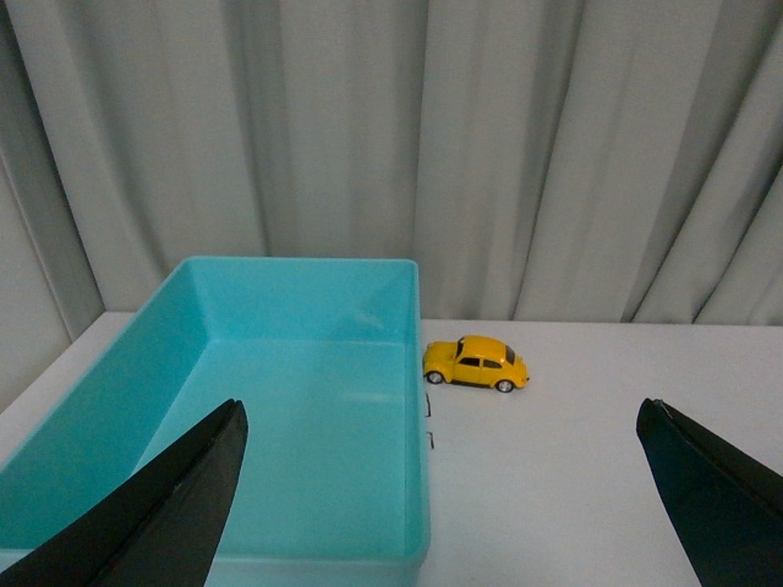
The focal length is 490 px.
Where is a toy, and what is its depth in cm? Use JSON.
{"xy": [482, 361], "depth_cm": 47.9}
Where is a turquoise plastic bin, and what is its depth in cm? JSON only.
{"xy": [306, 339], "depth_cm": 55.0}
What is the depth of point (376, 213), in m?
0.519
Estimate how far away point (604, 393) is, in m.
0.494
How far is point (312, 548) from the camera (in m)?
0.341
